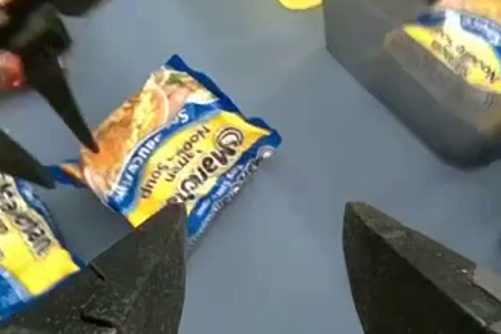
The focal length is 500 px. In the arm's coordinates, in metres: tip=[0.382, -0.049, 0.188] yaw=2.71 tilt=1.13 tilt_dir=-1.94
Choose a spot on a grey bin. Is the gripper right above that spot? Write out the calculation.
Grey bin: pixel (469, 123)
Going straight down, the gripper lands: below the image
Offset right in the image ≈ 0.119 m
Offset up in the image ≈ 0.162 m
Image right, in the arm's axes = (cos(yaw), sin(yaw)) = (cos(2.71), sin(2.71)) = (-0.908, 0.418)
Image up, in the arm's axes = (-sin(yaw), cos(yaw)) = (-0.418, -0.908)
Move = offset right * image right + offset up * image up = 0.119 * (-0.908, 0.418) + 0.162 * (-0.418, -0.908) = (-0.176, -0.097) m
Goal = tip + move = (0.382, -0.049) + (-0.176, -0.097) = (0.206, -0.146) m
Length of the move = sqrt((-0.176)^2 + (-0.097)^2) = 0.201 m
Lined up (within 0.02 m)? 0.201 >= 0.02, so no
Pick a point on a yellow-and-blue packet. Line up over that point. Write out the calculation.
Yellow-and-blue packet: pixel (183, 147)
Going straight down, the gripper lands: below the image
Offset right in the image ≈ -0.063 m
Offset up in the image ≈ 0.163 m
Image right, in the arm's axes = (cos(yaw), sin(yaw)) = (cos(2.71), sin(2.71)) = (-0.908, 0.418)
Image up, in the arm's axes = (-sin(yaw), cos(yaw)) = (-0.418, -0.908)
Move = offset right * image right + offset up * image up = -0.063 * (-0.908, 0.418) + 0.163 * (-0.418, -0.908) = (-0.011, -0.174) m
Goal = tip + move = (0.382, -0.049) + (-0.011, -0.174) = (0.371, -0.223) m
Length of the move = sqrt((-0.011)^2 + (-0.174)^2) = 0.174 m
Already lined up (within 0.02 m)? 0.174 >= 0.02, so no
